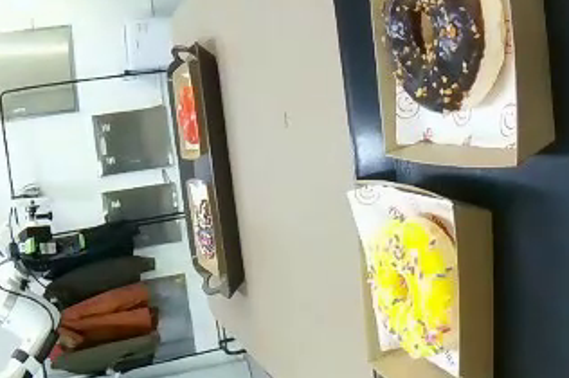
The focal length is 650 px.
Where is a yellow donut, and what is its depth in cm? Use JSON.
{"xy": [411, 258], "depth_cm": 39.5}
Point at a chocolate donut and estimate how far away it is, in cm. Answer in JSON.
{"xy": [443, 4], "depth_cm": 31.8}
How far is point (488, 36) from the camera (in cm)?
29.8
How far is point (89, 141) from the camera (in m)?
4.294
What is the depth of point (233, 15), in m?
0.813
